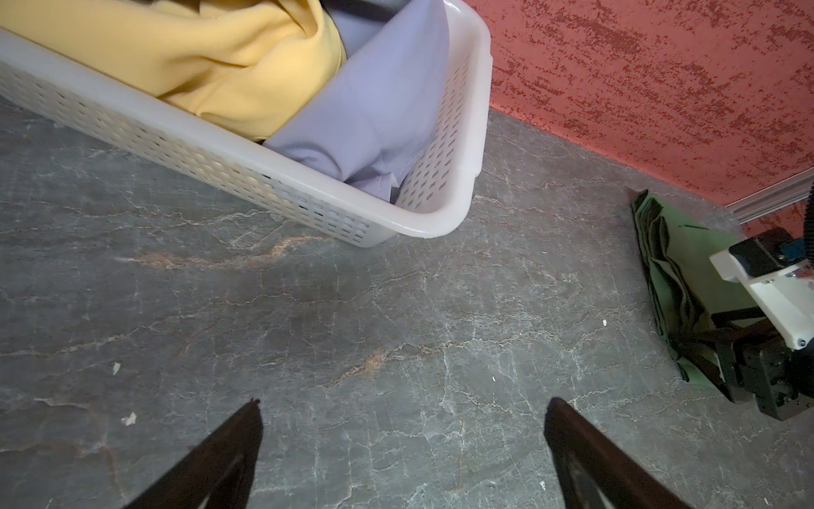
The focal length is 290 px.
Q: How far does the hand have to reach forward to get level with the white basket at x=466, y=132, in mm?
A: 156 millimetres more.
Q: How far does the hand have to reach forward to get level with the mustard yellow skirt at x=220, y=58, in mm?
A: 107 millimetres more.
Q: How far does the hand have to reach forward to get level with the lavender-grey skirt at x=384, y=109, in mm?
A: 124 millimetres more.
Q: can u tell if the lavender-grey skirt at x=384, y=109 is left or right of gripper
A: The lavender-grey skirt at x=384, y=109? left.
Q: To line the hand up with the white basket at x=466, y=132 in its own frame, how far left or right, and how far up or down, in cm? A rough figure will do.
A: Move the gripper 4 centimetres right and 7 centimetres up.
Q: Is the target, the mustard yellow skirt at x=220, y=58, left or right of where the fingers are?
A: Should be left.
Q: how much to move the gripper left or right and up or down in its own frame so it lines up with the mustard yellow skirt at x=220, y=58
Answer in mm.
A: Shift 93 millimetres left and 105 millimetres up.
